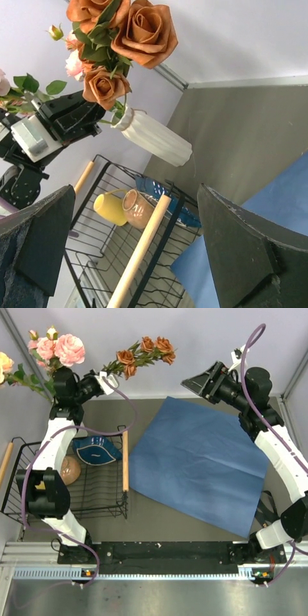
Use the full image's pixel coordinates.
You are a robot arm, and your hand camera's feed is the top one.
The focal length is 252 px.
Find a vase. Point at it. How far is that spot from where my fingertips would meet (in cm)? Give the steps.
Where the fingertips would meet: pixel (136, 190), depth: about 14.9 cm
Vase: pixel (155, 136), depth: about 65.0 cm
Forward = object depth - fingertip depth = 65.0 - 14.9 = 50.1 cm
Right of the fingertips: about 3.6 cm
Down from the fingertips: about -7.0 cm
Distance = sqrt(forward^2 + right^2 + down^2) = sqrt(50.1^2 + 3.6^2 + (-7.0)^2) = 50.7 cm
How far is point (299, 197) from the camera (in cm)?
44.5
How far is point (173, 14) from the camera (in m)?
0.598
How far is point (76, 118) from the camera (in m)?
0.364
